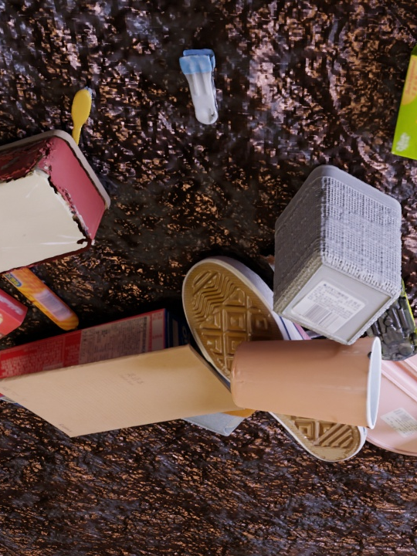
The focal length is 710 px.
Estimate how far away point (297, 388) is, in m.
0.58
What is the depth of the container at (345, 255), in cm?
59.3
